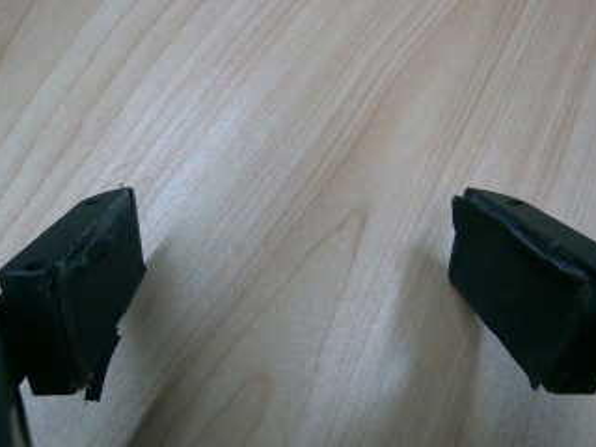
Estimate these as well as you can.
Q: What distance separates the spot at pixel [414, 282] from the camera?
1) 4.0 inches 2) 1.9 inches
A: 1
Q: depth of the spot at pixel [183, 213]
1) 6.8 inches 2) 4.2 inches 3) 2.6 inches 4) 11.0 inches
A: 2
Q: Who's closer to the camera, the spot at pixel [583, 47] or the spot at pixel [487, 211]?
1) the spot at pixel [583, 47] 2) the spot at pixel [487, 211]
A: 2
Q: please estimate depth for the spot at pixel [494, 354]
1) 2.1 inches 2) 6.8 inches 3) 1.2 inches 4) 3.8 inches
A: 4
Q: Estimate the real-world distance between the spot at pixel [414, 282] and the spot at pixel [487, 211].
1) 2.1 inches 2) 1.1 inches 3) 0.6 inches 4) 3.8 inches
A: 2
